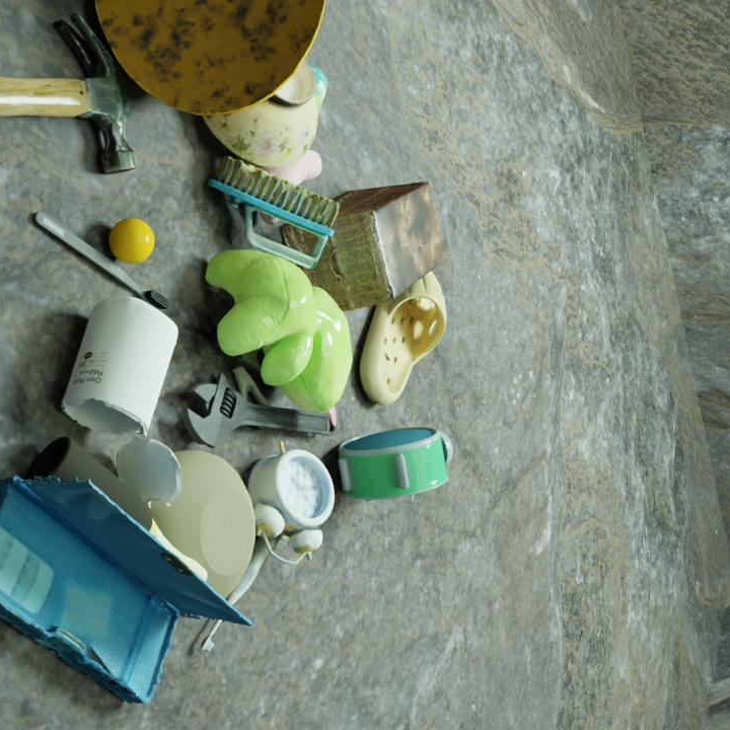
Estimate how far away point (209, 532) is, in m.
0.844
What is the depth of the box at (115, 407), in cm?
78.8
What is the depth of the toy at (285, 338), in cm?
95.6
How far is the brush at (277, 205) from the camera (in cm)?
95.9
